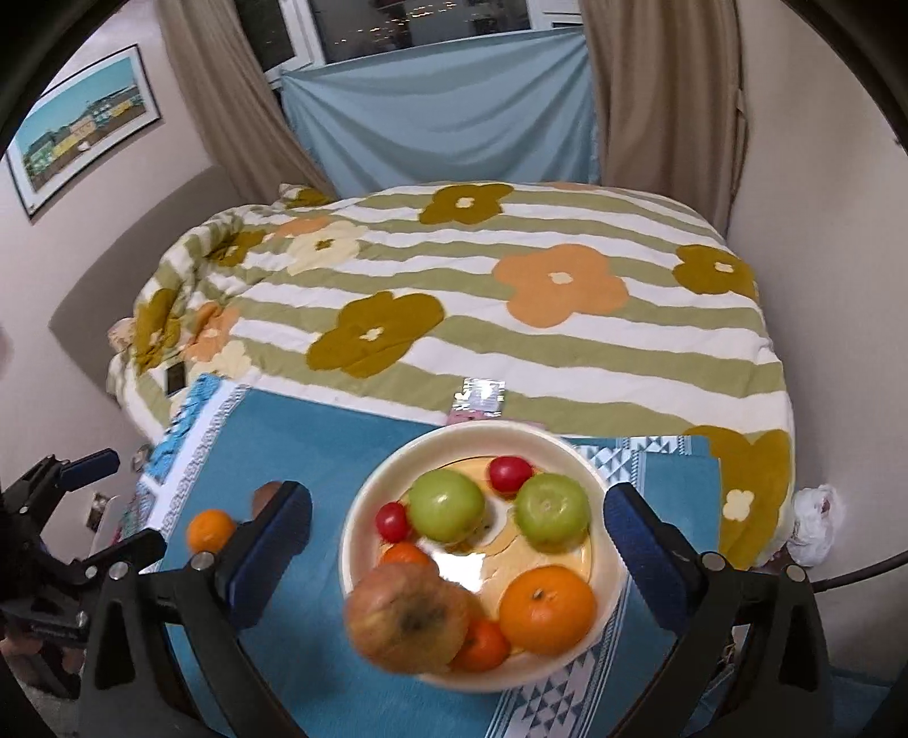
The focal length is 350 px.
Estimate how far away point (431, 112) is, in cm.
105.7
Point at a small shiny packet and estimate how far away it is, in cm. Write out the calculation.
Position in the image: (483, 392)
Edges: (454, 401), (503, 405)
Apparent span = sqrt((503 - 454)^2 + (405 - 401)^2) = 49 px
Real span: about 7.8 cm
Distance from the camera = focal length * real span / apparent span = 350 * 7.8 / 49 = 55.7 cm
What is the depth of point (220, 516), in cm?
25.8
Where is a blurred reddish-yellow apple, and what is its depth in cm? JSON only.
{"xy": [406, 619], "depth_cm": 15.0}
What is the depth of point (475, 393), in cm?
56.2
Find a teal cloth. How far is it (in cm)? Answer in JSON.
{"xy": [295, 455], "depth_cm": 33.1}
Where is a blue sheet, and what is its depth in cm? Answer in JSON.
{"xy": [443, 108], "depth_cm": 103.9}
